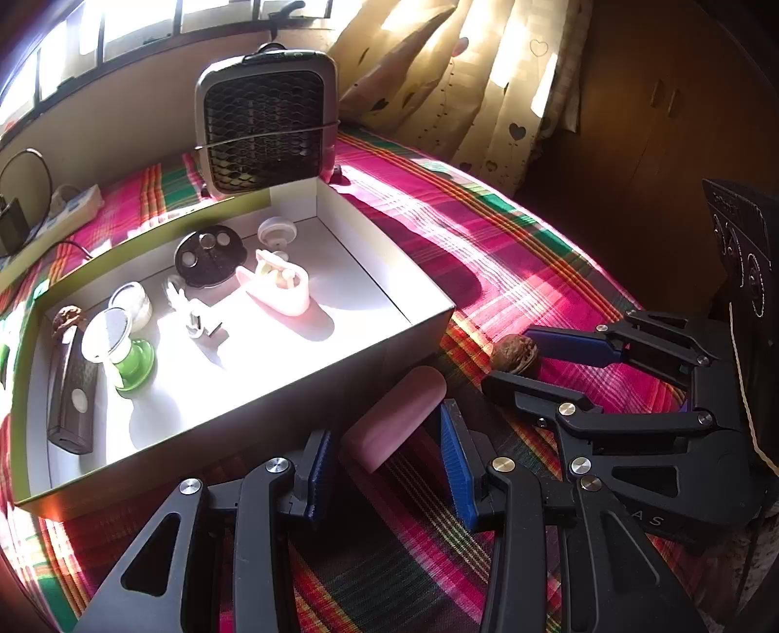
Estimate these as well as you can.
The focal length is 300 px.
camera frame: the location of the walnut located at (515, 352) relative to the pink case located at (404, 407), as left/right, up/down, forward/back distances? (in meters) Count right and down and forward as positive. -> 0.054, -0.019, 0.021
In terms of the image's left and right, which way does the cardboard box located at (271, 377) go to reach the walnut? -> right
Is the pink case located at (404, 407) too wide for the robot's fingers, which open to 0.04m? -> no
